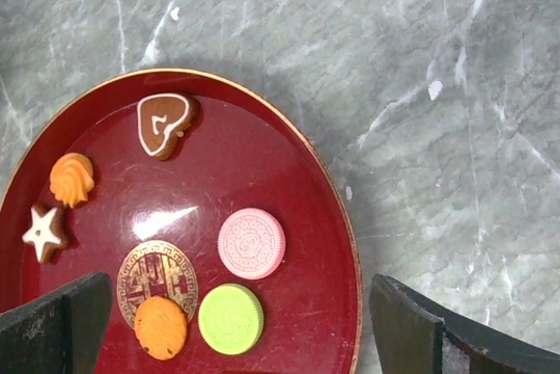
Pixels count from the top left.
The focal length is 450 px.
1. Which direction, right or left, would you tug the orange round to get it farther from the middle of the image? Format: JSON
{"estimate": "left"}
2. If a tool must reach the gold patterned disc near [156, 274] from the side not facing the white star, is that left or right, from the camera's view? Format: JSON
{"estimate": "right"}
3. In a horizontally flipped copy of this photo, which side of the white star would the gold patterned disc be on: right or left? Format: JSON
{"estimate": "left"}
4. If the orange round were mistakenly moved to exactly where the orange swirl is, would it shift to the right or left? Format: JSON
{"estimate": "left"}
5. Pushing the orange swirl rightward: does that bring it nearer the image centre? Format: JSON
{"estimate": "yes"}
